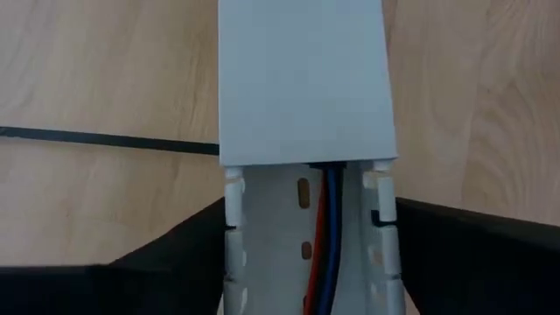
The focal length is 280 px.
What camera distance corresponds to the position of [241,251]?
7.8 cm

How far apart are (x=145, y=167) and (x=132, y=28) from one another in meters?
0.073

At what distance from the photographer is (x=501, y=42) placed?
0.425 feet

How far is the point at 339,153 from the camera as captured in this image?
8.0cm

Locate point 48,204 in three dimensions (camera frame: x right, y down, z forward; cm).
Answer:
(-11.1, 2.1, 13.3)

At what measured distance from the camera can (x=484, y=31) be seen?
0.429 feet

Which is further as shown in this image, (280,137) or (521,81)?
(521,81)

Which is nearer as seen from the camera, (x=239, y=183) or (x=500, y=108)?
(x=239, y=183)

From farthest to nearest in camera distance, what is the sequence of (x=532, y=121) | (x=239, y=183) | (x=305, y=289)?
(x=532, y=121) → (x=305, y=289) → (x=239, y=183)

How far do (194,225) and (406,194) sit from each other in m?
0.090

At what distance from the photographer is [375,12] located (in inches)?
3.37

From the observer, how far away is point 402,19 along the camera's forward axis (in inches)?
5.29

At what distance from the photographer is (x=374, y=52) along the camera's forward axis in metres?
0.084

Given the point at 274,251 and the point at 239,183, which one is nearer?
the point at 239,183

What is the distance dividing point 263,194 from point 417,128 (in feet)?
0.249

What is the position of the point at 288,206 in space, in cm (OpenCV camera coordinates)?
(0.2, 1.7, 10.3)

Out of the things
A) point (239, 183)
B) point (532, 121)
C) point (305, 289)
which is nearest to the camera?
point (239, 183)

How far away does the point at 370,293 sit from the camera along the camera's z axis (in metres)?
0.093

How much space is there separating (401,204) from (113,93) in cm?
13.9

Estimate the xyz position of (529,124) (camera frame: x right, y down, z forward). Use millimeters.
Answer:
(109, -16, 123)

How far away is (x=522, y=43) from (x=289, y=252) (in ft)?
0.463

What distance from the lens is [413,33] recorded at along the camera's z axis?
133 mm
